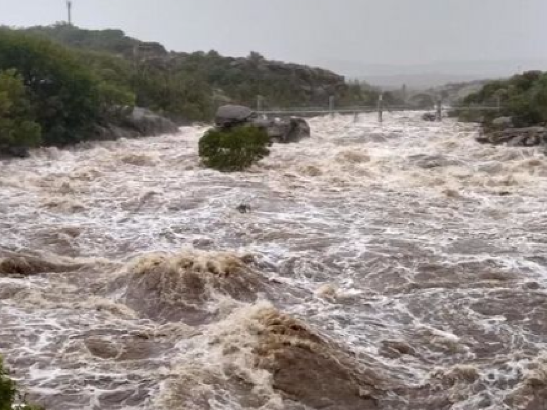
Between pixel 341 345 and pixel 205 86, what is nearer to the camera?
pixel 341 345

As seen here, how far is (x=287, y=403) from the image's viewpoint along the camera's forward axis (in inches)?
348

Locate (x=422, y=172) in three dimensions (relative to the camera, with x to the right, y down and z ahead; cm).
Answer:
(538, -117, 2620)

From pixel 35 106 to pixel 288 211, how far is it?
1658 cm

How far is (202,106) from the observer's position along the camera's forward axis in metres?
47.2

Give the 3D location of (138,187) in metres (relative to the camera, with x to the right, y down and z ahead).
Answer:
(-4.40, -0.56, 23.81)

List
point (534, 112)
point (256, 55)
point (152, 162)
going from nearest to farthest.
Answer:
1. point (152, 162)
2. point (534, 112)
3. point (256, 55)

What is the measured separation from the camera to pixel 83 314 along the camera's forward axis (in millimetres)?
11598

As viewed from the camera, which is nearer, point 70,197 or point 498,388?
point 498,388

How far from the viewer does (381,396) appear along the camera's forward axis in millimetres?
9198

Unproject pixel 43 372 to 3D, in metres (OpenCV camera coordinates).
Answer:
(-2.97, 2.16, 9.49)

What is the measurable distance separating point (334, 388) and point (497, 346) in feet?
9.30

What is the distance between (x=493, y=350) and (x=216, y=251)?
6209 millimetres

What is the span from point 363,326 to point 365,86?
2555 inches

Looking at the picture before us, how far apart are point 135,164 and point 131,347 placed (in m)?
19.4

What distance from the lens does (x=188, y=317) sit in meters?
11.6

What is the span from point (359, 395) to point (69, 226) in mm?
10774

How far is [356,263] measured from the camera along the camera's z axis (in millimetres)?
15097

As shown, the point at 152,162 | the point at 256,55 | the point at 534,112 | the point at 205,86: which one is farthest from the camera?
the point at 256,55

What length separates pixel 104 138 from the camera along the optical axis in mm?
35313

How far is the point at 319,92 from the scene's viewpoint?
210ft

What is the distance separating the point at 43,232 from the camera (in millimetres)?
16990

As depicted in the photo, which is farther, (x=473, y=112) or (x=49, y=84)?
(x=473, y=112)
